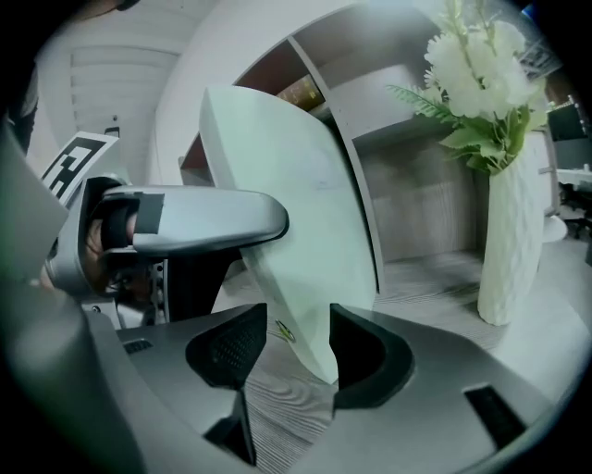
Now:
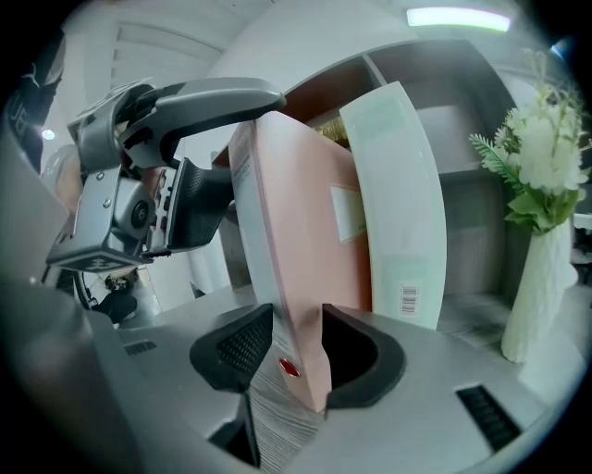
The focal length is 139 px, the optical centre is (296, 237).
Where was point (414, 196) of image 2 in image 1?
[282, 160]
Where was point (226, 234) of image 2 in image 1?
hidden
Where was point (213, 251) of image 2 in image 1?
hidden
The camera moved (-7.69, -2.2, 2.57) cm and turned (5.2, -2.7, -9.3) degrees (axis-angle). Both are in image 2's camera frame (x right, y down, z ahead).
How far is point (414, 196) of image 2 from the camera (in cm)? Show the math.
In image 1: (282, 160)
Lens distortion: too large to triangulate
Depth ≈ 7.6 cm
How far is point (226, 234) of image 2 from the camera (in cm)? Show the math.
In image 1: hidden, so can't triangulate
Depth ≈ 53.2 cm
